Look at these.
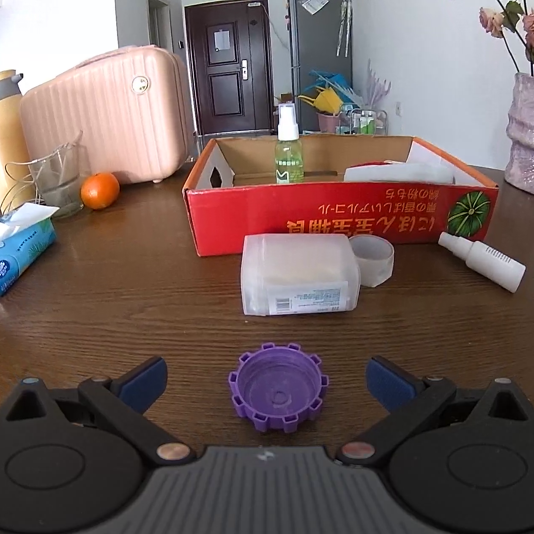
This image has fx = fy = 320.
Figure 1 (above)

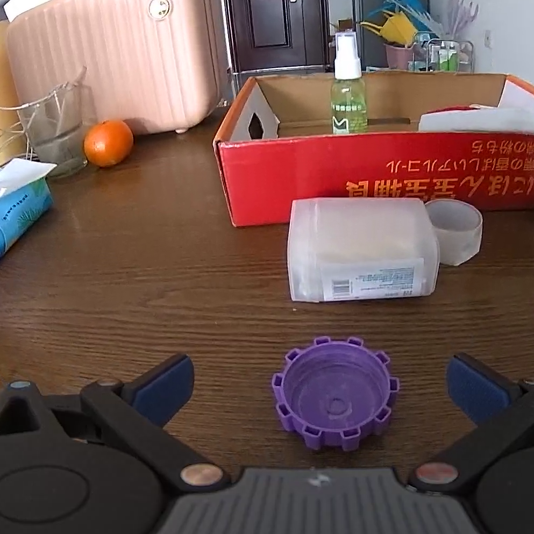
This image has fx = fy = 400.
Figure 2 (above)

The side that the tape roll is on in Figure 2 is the right.
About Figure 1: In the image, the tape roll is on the right.
